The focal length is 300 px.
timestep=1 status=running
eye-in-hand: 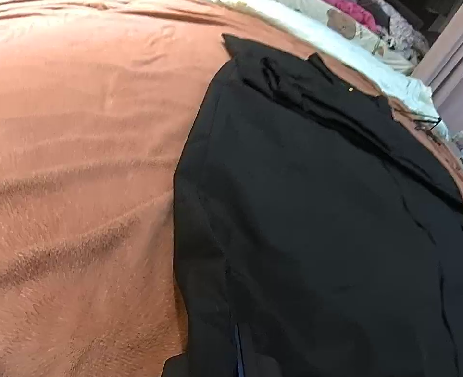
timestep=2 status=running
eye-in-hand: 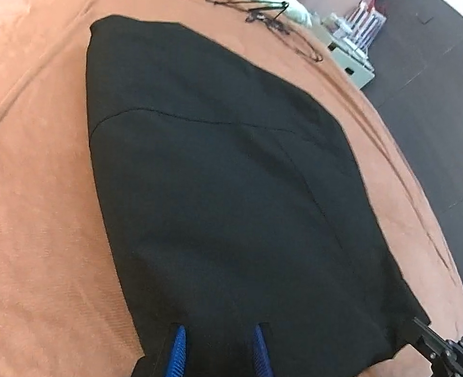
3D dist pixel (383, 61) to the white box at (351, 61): 29.3 cm
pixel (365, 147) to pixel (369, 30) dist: 139.2 cm
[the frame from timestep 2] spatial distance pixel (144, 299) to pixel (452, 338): 60.8 cm
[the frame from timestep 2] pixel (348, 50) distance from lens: 139.1 cm
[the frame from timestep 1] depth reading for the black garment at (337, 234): 20.9 cm
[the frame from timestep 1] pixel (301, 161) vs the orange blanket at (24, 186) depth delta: 12.2 cm
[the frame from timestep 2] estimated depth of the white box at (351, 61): 140.9 cm
